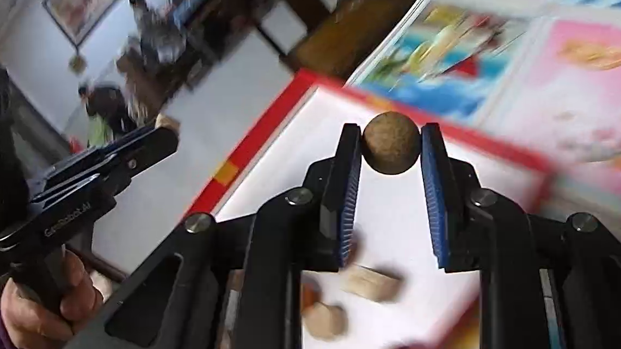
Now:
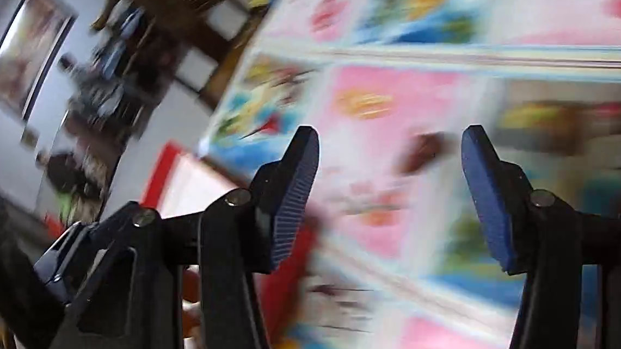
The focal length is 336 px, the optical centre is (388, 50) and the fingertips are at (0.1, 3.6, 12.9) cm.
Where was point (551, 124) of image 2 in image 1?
out of view
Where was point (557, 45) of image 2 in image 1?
out of view
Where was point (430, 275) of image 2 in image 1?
out of view
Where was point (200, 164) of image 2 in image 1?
[351, 100]
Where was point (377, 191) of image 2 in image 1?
out of view
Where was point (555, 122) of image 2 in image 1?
out of view
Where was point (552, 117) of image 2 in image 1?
out of view
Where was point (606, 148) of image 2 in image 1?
out of view
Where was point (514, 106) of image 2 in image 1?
out of view
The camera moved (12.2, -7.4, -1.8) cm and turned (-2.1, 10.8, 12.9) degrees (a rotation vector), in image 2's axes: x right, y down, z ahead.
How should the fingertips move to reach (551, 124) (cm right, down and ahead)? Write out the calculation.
Same point in image 1: out of view, so can't triangulate
Depth by eye: about 16.4 cm
Right of the camera: about 8.8 cm
Down from the camera: about 4.0 cm
Offset = (right, down, depth) - fingertips = (8.8, 4.0, 16.4) - (0.1, 3.6, 12.9) = (8.7, 0.4, 3.5) cm
Is that point where the fingertips would close? no
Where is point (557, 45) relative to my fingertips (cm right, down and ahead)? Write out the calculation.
Same point in image 1: out of view, so can't triangulate
Depth by eye: about 18.7 cm
Right of the camera: about 10.4 cm
Down from the camera: about -0.3 cm
Offset = (right, down, depth) - fingertips = (10.4, -0.3, 18.7) - (0.1, 3.6, 12.9) = (10.3, -3.9, 5.8) cm
Is that point where the fingertips would close? no
